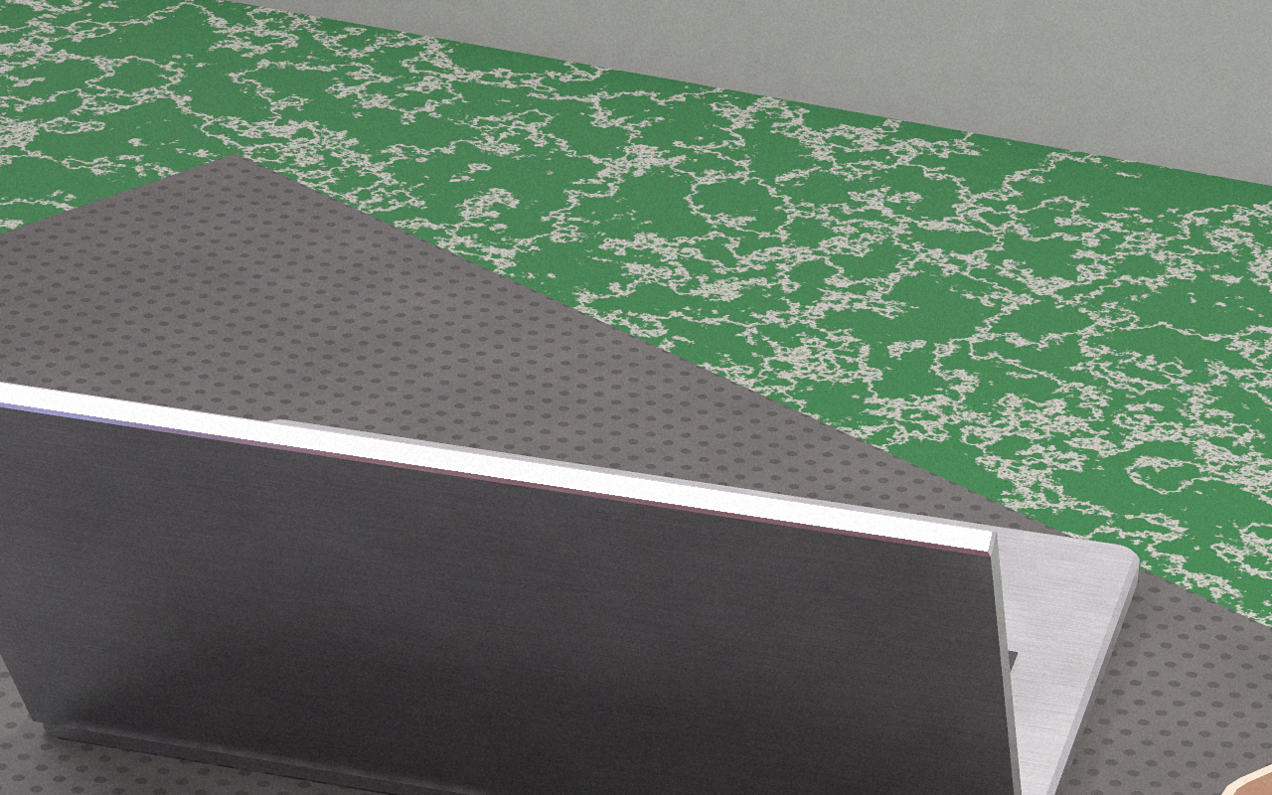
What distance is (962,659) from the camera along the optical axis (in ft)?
3.96

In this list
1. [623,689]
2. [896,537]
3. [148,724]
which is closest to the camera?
[896,537]

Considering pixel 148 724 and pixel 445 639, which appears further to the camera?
pixel 148 724

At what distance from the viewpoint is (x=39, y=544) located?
1285 millimetres

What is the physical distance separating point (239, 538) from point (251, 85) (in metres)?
2.70

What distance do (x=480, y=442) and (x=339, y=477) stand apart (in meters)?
0.38

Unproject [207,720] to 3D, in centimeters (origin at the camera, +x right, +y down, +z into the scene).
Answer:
(-13.2, 10.0, 135.9)

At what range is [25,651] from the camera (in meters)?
1.35

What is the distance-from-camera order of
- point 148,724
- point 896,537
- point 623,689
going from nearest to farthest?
1. point 896,537
2. point 623,689
3. point 148,724

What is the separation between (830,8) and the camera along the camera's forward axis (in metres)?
3.87

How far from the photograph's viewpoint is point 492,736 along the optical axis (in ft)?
4.33

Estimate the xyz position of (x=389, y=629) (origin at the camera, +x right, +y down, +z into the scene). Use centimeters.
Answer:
(-7.1, 6.7, 127.7)

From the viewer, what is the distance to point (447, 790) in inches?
53.53

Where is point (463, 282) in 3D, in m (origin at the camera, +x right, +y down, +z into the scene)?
(-0.067, -0.044, 1.708)

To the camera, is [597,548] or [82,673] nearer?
[597,548]

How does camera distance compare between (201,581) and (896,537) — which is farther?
(201,581)

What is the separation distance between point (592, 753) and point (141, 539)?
15.2 cm

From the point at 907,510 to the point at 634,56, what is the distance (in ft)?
8.02

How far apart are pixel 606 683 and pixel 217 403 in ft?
1.23

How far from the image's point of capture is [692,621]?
1.23m

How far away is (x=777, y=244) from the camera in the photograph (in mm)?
3644

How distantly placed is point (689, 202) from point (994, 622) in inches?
100.08

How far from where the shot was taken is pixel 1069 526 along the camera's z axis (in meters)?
3.21
